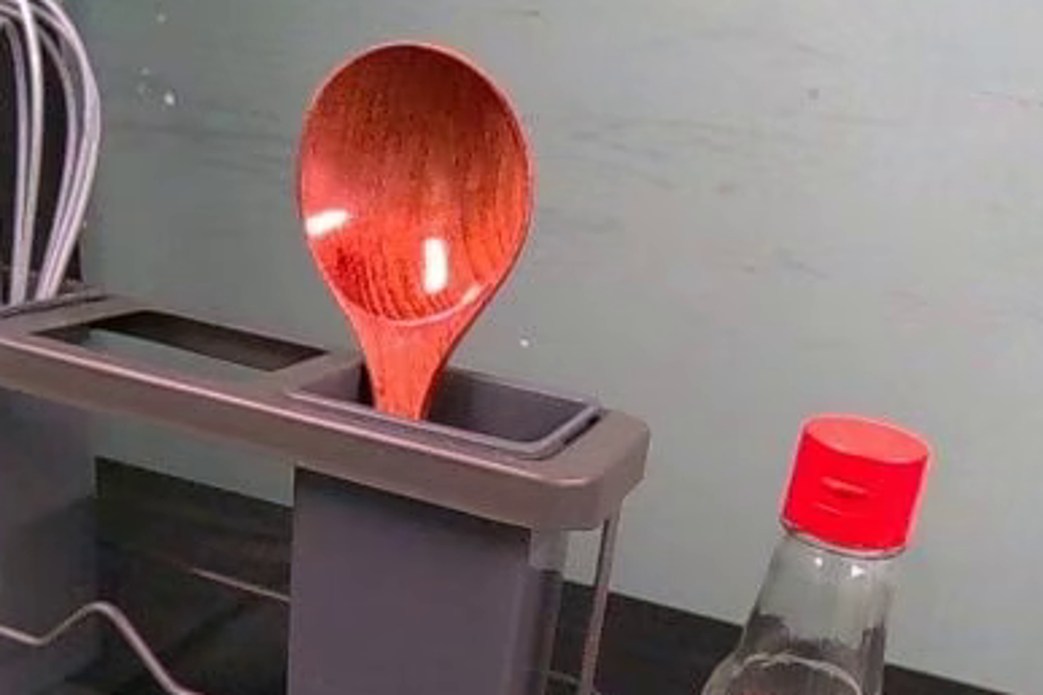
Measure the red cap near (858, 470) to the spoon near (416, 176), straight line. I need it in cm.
12.8 centimetres
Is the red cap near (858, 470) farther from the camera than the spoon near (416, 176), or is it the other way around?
The spoon
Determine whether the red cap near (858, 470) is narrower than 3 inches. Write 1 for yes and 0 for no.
1
